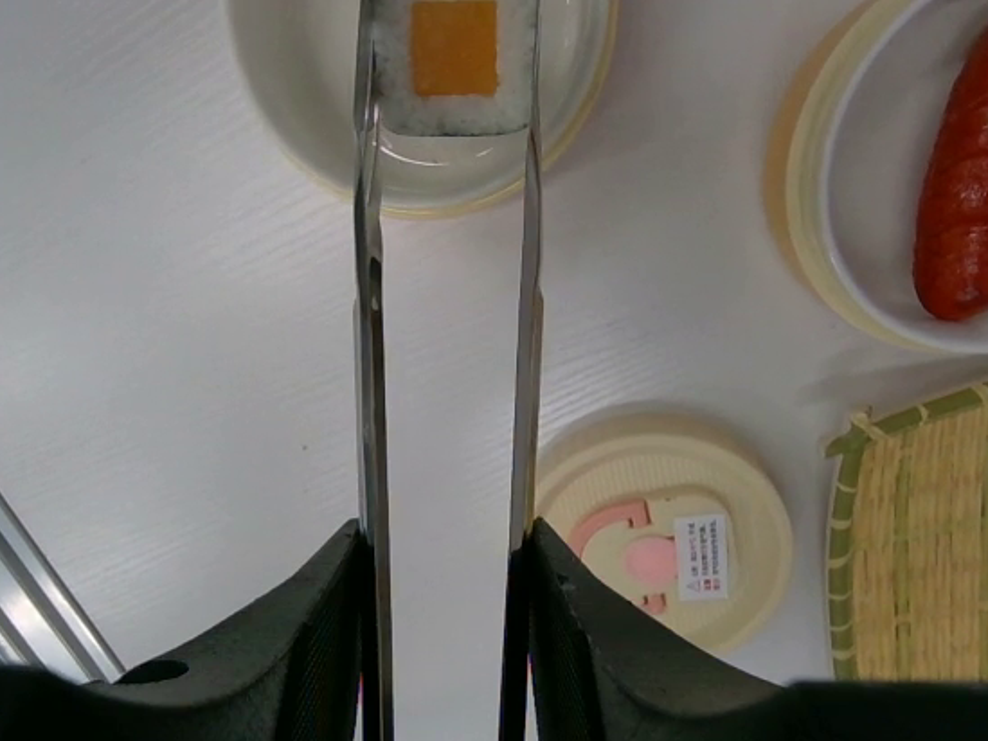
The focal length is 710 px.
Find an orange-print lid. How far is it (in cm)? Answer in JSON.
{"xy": [673, 517], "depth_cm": 28.3}
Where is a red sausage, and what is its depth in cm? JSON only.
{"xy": [978, 189], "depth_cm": 20.0}
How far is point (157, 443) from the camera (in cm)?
31.9
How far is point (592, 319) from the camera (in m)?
0.27
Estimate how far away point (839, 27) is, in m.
0.22
